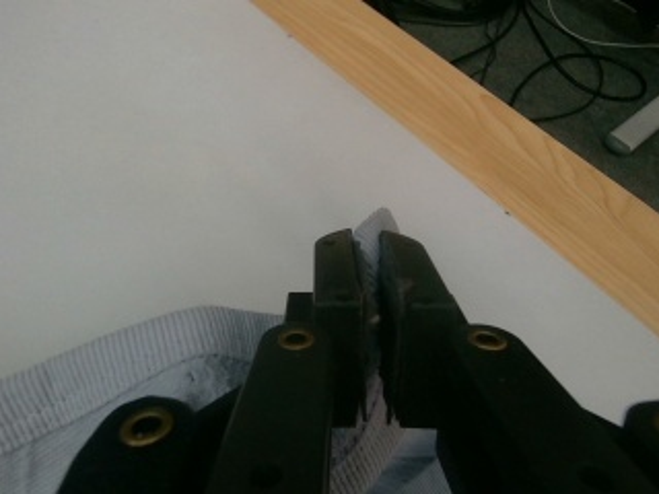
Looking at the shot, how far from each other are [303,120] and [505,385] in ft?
0.821

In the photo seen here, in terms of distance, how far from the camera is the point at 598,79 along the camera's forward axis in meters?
1.373

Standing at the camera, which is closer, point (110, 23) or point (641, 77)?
point (110, 23)

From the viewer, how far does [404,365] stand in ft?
0.258

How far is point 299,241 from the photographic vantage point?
240 millimetres

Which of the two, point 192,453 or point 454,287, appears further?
point 454,287

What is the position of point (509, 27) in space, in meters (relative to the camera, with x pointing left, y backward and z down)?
(-0.590, -1.471, -0.720)

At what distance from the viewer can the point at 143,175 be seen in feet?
0.836

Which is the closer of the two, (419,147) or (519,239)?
(519,239)

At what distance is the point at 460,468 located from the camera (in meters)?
0.067

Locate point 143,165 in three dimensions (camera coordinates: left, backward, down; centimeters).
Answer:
(10.9, -25.8, -4.7)

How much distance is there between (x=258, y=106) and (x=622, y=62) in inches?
62.10

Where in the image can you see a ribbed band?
(40, 402)

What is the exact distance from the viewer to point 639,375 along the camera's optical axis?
8.60 inches

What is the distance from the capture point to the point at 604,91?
1346 millimetres

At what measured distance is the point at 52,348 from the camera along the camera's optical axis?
20.1 centimetres

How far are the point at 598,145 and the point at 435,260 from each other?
1235 millimetres

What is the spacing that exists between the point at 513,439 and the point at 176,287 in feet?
0.644
